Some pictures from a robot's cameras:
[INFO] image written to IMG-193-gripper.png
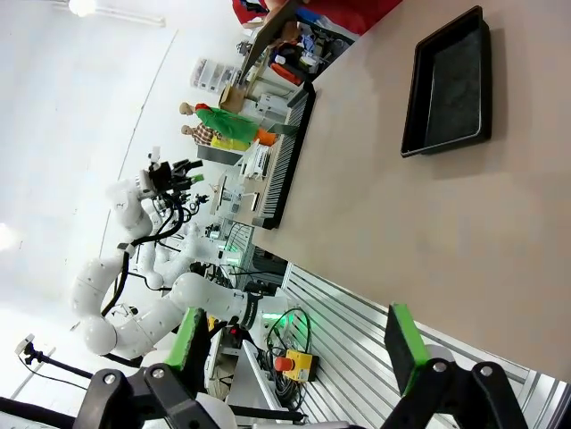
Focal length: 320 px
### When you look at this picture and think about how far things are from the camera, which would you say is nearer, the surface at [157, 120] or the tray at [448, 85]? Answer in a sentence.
Of the tray at [448, 85] and the surface at [157, 120], the one nearer the lens is the tray at [448, 85].

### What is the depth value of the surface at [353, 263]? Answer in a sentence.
Seen from the camera, the surface at [353, 263] lies at a depth of 1.6 feet.

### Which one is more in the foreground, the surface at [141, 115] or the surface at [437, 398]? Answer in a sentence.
Of the surface at [141, 115] and the surface at [437, 398], nearest the camera position is the surface at [437, 398].

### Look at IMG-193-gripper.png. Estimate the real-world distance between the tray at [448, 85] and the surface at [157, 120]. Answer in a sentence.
From the tray at [448, 85] to the surface at [157, 120] it is 17.4 feet.

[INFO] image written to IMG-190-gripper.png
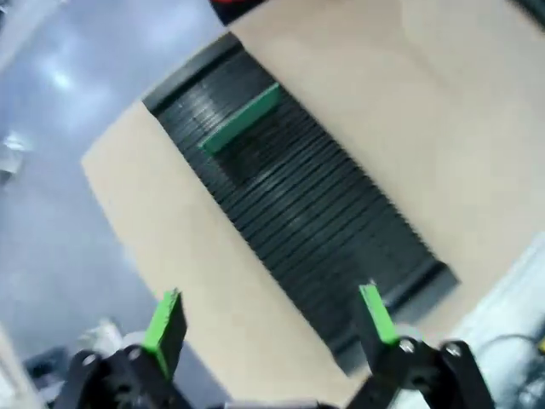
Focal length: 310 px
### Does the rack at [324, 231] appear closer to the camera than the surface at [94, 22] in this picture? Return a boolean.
True

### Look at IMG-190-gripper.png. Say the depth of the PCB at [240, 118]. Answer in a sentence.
The range from the camera to the PCB at [240, 118] is 1.2 feet.

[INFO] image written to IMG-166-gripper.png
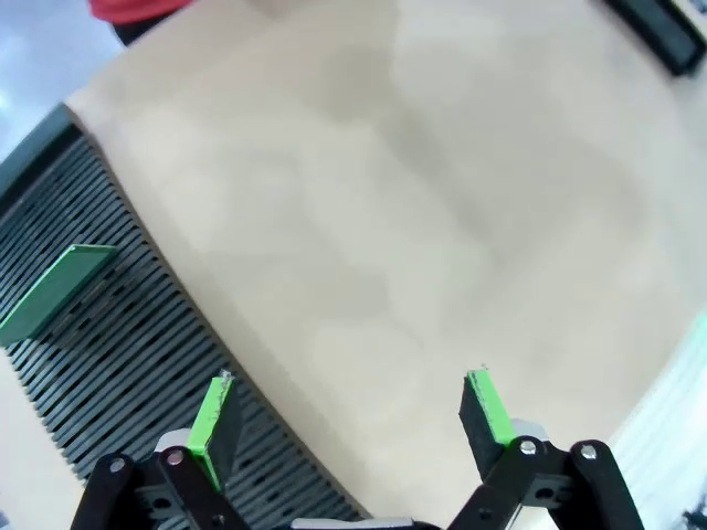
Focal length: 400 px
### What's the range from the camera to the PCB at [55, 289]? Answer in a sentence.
Relative to the camera, the PCB at [55, 289] sits at a depth of 0.7 feet.

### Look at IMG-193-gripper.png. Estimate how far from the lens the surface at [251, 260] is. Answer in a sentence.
The surface at [251, 260] has a depth from the camera of 7.2 feet.

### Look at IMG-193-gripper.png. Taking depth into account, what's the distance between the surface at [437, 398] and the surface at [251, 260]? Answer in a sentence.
The distance of the surface at [437, 398] from the surface at [251, 260] is about 7.0 feet.

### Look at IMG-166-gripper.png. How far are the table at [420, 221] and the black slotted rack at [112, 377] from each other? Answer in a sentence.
distance from the table at [420, 221] to the black slotted rack at [112, 377] is roughly 0.9 feet

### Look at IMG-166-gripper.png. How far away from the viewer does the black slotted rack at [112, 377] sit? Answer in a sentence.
The depth at the black slotted rack at [112, 377] is 0.8 feet.

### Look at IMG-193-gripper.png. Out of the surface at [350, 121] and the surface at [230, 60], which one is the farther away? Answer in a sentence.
Measured from the camera, the farther of the surface at [350, 121] and the surface at [230, 60] is the surface at [230, 60].

